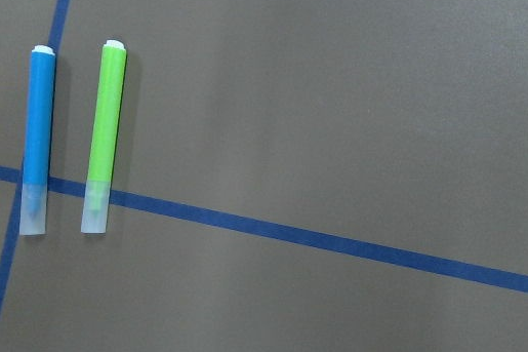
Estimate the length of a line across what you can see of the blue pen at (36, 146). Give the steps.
True span ≈ 13.3 cm
Opposite edges: (31, 234), (43, 46)
Apparent span = √((43 - 31)² + (234 - 46)²) = 188 px
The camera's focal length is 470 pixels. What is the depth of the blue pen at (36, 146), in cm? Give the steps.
Depth = focal length × true span / apparent span = 470 × 13.3 / 188 = 33.2 cm
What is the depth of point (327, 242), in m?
0.308
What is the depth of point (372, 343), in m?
0.298
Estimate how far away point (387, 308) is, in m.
0.299
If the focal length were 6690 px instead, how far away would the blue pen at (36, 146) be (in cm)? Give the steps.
Depth = focal length × true span / apparent span = 6690 × 13.3 / 188 = 473.3 cm
